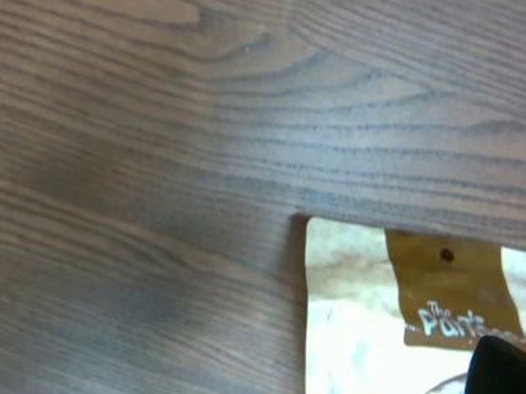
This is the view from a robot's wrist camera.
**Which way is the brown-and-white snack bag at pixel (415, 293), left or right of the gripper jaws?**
right

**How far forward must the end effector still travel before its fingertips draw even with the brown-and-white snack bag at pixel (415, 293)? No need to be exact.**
13 cm

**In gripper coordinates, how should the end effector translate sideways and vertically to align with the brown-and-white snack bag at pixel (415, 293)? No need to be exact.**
right 11 cm, down 8 cm

